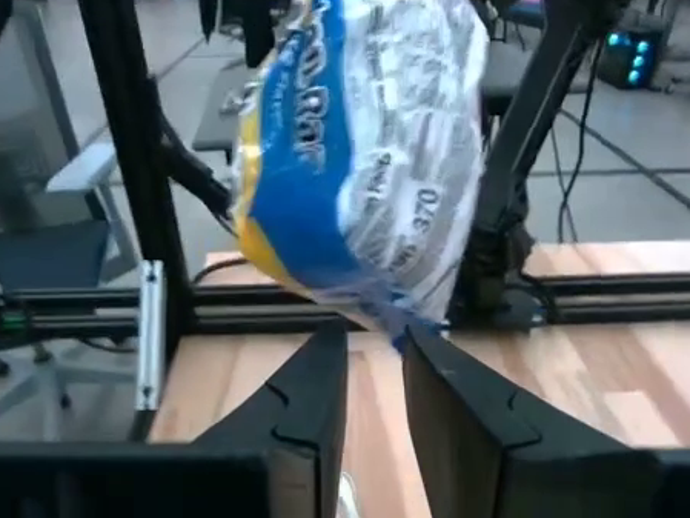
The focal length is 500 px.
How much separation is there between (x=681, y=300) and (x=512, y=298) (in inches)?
8.45

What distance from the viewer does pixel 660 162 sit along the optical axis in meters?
3.301

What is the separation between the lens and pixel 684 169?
10.464 ft

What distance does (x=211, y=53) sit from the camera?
456.0 centimetres

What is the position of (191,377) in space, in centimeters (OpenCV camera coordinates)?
(-16.6, 12.7, 53.2)

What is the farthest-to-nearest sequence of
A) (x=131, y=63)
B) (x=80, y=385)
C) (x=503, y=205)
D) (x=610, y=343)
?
(x=80, y=385) → (x=610, y=343) → (x=503, y=205) → (x=131, y=63)

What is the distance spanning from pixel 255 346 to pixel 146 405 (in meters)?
0.133

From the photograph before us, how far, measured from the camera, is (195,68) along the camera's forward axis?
4266 mm

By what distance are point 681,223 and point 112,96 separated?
296.2 cm

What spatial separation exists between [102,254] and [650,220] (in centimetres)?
265.5

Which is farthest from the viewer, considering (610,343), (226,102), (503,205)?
(226,102)

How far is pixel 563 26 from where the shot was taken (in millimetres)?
483

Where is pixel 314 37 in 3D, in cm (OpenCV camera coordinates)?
(-0.8, -5.6, 12.5)

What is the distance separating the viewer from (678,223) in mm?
2645

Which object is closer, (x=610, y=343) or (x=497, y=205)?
(x=497, y=205)

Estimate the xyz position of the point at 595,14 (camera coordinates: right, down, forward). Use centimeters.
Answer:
(23.4, -22.8, 46.9)

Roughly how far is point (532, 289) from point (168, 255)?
0.427 meters

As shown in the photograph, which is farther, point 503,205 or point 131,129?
point 503,205

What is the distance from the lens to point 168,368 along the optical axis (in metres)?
0.543

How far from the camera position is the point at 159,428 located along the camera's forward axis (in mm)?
476

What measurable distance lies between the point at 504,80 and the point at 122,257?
1.101m

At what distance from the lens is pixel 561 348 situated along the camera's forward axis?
57.3cm

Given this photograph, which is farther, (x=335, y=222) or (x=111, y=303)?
(x=111, y=303)
